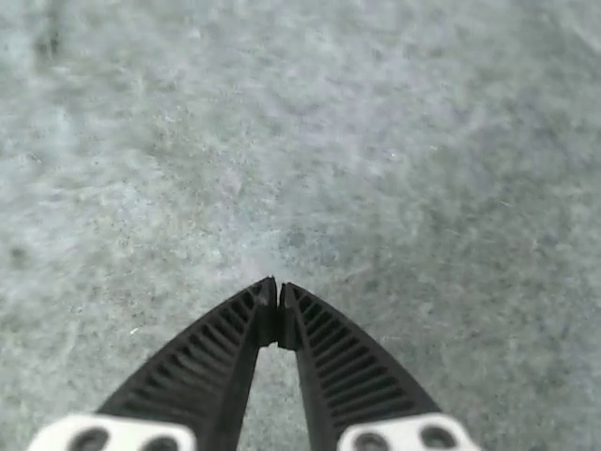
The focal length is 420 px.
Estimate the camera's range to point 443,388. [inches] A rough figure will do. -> 6 in
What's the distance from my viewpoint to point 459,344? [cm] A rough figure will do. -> 15 cm
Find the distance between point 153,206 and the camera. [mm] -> 161 mm
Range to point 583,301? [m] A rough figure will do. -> 0.15 m
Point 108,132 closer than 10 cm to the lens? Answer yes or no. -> no
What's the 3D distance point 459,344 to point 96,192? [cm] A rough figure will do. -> 15 cm
